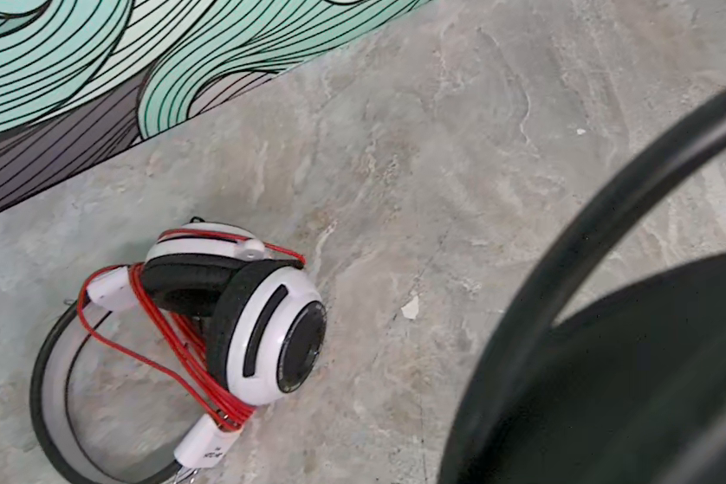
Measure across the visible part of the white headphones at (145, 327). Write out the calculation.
Real size ~ 16.6 cm
Opposite edges: (95, 273), (240, 429)
Size in pixels = sqrt((240 - 95)**2 + (429 - 273)**2) = 213 px
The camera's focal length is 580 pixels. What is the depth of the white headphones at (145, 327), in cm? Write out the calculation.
Distance from the camera = focal length * real size / size in pixels = 580 * 16.6 / 213 = 45.2 cm
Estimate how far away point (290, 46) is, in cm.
66.6
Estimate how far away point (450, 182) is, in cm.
57.4
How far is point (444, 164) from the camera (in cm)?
58.4
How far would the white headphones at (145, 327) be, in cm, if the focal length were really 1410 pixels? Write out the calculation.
Distance from the camera = focal length * real size / size in pixels = 1410 * 16.6 / 213 = 109.9 cm
